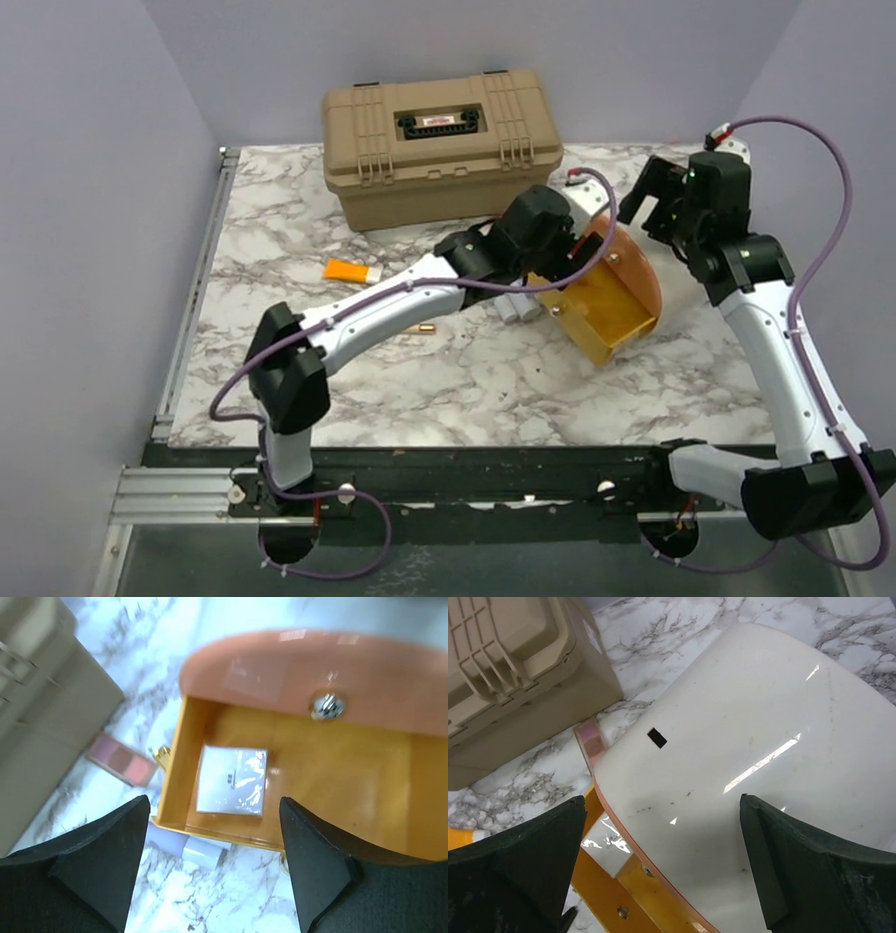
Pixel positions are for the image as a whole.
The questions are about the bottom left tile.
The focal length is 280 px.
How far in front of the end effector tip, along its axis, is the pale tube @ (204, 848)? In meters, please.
Something like 0.06 m.
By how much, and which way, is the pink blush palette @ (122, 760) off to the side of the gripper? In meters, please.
That's 0.14 m left.
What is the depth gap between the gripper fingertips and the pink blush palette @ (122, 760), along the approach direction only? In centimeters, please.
That'd be 18 cm.
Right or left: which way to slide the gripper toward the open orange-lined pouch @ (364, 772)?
From what I can see, right.
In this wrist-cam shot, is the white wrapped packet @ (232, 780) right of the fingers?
yep
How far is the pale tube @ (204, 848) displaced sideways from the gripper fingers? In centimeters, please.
2 cm left, more or less.
